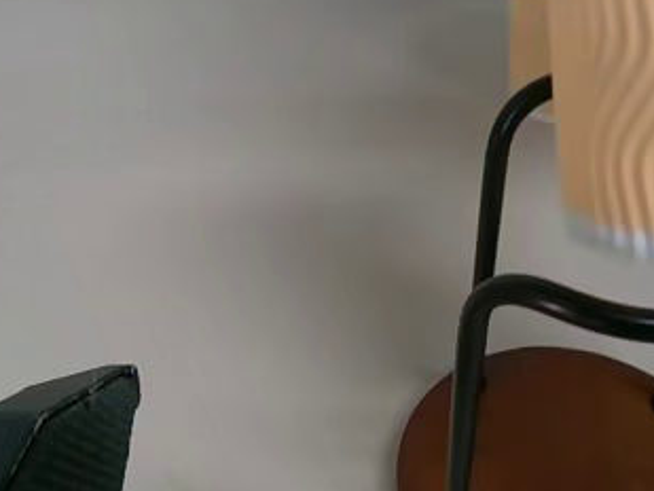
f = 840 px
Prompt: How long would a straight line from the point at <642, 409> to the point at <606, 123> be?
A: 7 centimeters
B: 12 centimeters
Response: B: 12 centimeters

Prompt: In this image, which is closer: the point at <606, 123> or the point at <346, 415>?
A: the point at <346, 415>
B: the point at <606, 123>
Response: B: the point at <606, 123>

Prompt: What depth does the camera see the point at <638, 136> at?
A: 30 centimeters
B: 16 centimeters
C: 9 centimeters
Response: B: 16 centimeters

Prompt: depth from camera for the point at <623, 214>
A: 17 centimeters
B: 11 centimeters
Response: A: 17 centimeters

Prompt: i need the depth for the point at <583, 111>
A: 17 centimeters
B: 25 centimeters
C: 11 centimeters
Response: A: 17 centimeters

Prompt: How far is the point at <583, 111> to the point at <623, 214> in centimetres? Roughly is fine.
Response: 2 centimeters

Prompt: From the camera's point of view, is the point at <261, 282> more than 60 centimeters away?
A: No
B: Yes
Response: A: No

